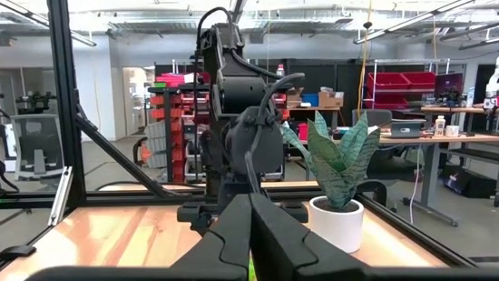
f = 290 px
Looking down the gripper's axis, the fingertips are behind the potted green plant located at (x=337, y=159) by 13.7 inches.
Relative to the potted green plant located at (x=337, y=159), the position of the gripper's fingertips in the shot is lower.
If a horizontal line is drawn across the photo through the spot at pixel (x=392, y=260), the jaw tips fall above it.
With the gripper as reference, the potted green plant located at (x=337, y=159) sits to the right.
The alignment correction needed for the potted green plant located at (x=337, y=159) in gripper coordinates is 7.2 inches to the right and 4.7 inches down.
